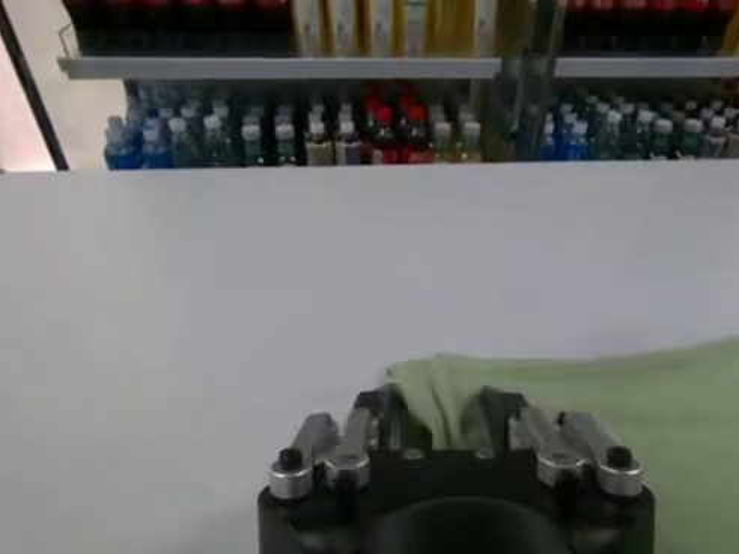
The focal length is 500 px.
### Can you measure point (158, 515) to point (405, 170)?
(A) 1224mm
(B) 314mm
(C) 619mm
B

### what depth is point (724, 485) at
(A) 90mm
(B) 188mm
B

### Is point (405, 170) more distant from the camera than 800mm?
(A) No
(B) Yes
A

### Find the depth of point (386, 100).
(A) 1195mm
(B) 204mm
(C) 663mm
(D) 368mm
A

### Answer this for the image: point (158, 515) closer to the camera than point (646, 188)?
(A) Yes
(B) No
A

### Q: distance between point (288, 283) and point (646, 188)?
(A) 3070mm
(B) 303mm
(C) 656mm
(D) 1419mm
B

